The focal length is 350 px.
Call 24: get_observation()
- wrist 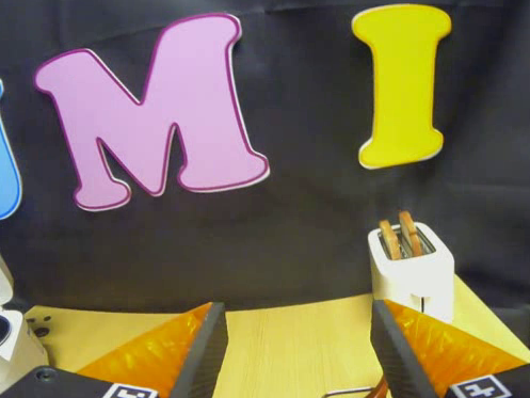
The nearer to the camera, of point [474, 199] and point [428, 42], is point [428, 42].
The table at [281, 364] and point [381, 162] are 43.2 centimeters apart.
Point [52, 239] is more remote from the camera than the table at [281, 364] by 9.0 centimeters.
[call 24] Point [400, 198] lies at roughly 60.6 centimeters from the camera.
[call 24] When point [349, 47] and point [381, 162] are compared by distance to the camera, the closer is point [349, 47].
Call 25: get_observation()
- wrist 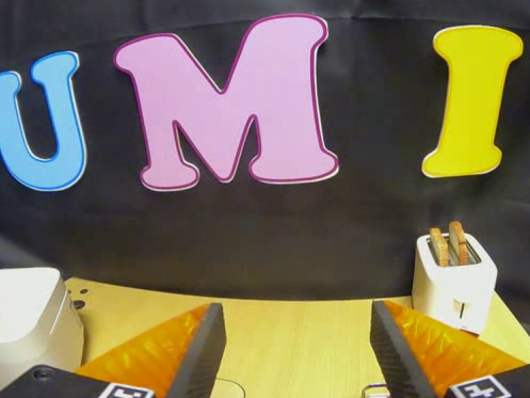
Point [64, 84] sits 53.5 centimeters from the camera.
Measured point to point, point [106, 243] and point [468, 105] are 81.9 centimeters apart.
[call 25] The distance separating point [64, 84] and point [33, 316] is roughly 46.8 centimeters.
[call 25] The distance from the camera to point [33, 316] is 40.7 centimeters.
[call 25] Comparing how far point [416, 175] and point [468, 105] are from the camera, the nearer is point [468, 105].
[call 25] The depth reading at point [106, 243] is 74.2 centimeters.
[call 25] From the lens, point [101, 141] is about 59.0 centimeters away.
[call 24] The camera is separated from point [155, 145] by 52.1 centimeters.
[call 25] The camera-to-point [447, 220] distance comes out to 60.4 centimeters.
